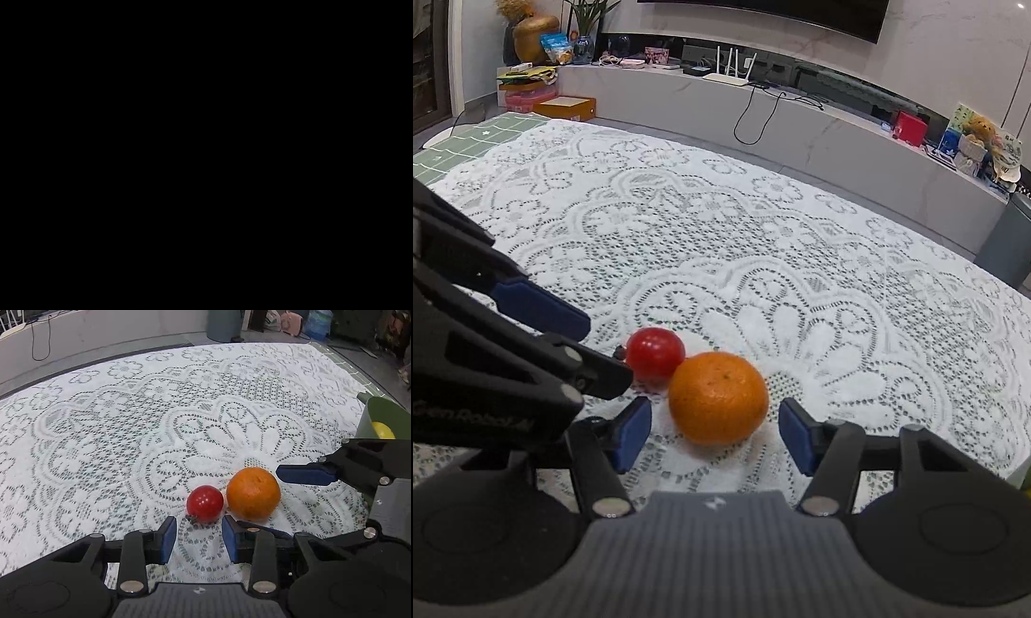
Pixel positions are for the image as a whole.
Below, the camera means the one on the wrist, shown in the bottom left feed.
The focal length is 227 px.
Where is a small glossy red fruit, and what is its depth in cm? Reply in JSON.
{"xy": [205, 503], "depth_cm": 18.1}
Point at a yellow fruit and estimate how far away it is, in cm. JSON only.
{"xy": [382, 430], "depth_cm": 21.7}
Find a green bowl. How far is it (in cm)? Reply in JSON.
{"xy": [379, 413], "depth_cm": 24.2}
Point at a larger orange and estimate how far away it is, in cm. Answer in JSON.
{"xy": [253, 493], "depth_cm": 17.7}
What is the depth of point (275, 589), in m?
0.058
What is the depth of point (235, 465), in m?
0.235
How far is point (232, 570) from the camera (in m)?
0.171
